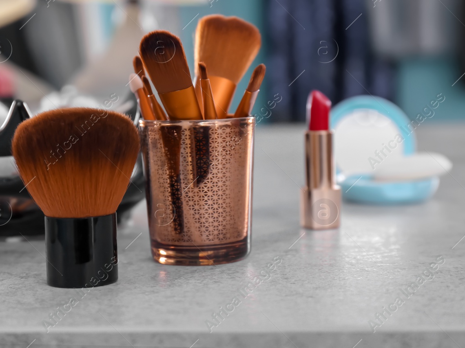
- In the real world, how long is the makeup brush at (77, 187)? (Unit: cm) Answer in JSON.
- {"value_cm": 8.3}
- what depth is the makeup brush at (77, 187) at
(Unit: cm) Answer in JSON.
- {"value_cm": 39.7}
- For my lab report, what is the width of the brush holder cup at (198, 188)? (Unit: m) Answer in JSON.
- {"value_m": 0.054}
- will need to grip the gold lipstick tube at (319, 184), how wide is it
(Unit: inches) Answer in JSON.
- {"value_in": 0.9}
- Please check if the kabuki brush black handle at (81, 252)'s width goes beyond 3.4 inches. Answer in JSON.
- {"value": false}
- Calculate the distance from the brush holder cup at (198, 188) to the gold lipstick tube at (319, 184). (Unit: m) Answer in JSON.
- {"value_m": 0.113}
